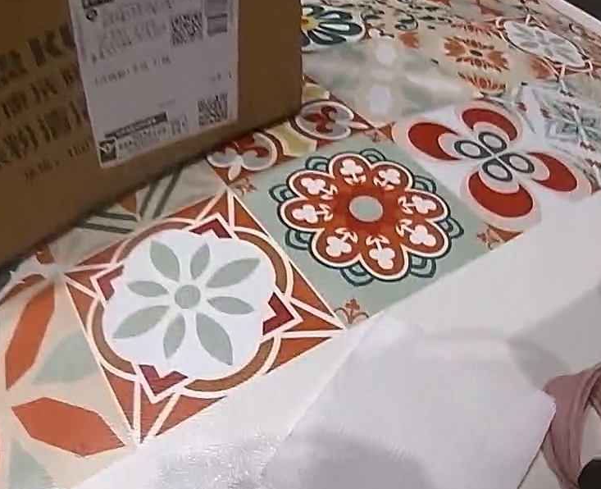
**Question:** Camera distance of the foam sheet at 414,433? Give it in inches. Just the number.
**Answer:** 6.3

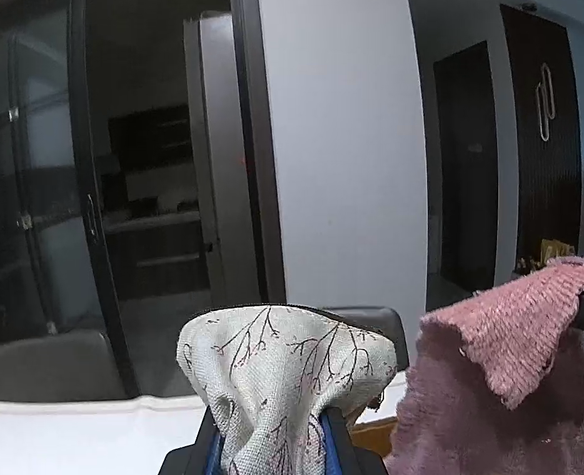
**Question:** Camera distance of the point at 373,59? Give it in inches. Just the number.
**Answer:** 52.3

